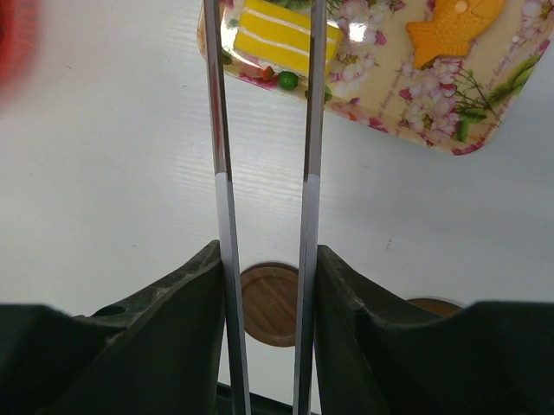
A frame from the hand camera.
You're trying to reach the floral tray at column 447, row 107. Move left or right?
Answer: right
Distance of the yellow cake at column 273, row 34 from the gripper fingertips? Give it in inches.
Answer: 5.6 in
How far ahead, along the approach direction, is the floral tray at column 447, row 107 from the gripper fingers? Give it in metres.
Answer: 0.118 m
